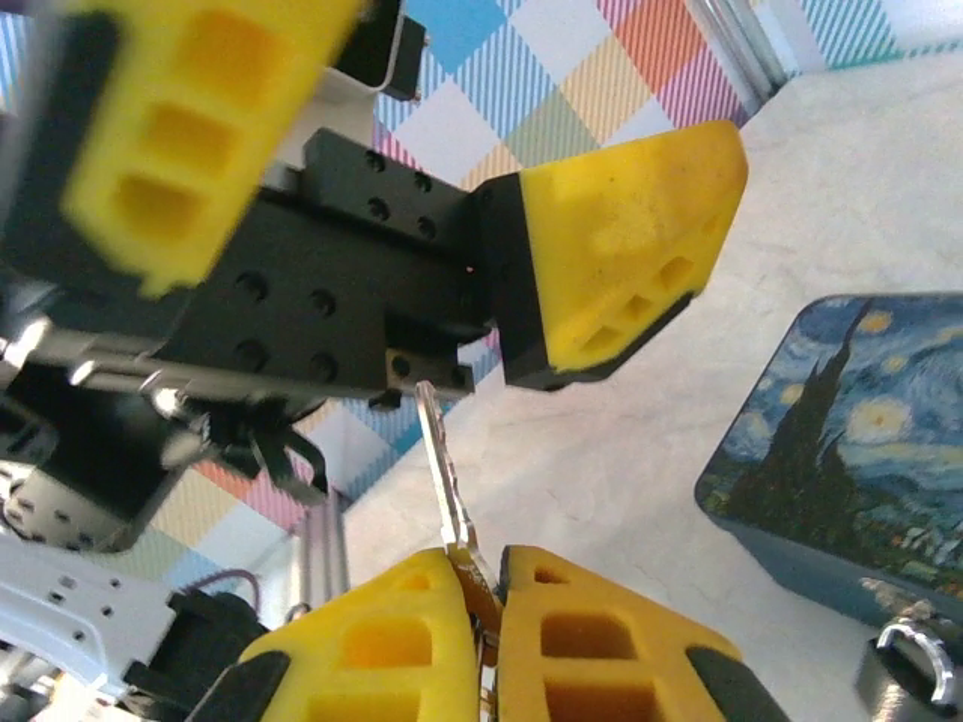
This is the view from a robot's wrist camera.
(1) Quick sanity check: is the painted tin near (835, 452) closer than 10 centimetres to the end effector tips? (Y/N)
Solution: N
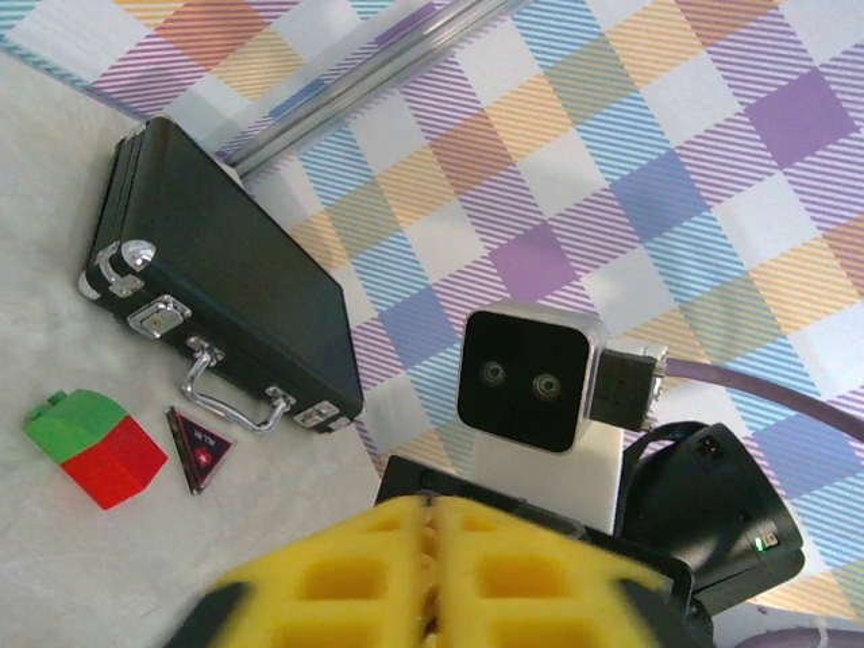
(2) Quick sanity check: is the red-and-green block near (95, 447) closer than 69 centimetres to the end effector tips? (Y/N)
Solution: Y
